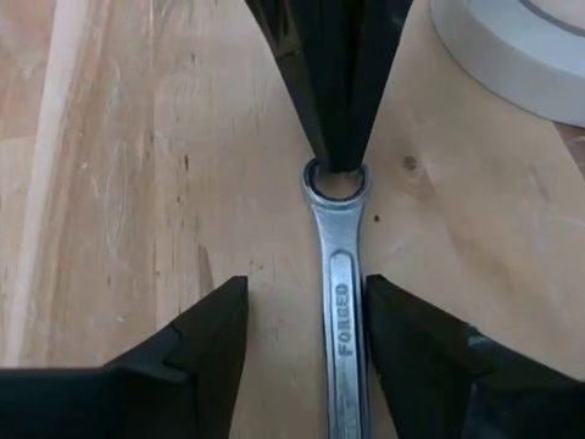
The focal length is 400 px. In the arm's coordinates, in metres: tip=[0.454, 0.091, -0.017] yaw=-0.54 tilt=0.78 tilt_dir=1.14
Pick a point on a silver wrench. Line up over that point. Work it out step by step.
Silver wrench: pixel (343, 320)
Where the gripper would land: (306, 288)
Offset right in the image ≈ 0.007 m
Offset up in the image ≈ -0.012 m
Image right, in the arm's axes = (cos(yaw), sin(yaw)) = (cos(-0.54), sin(-0.54)) = (0.858, -0.514)
Image up, in the arm's axes = (-sin(yaw), cos(yaw)) = (0.514, 0.858)
Move = offset right · image right + offset up · image up = 0.007 · (0.858, -0.514) + (-0.012) · (0.514, 0.858) = (0.000, -0.014) m
Goal = tip + move = (0.454, 0.091) + (0.000, -0.014) = (0.454, 0.077) m
Length of the move = √(0.000² + (-0.014)²) = 0.014 m
Lined up to begin with (within 0.02 m)? 0.014 < 0.02, so yes
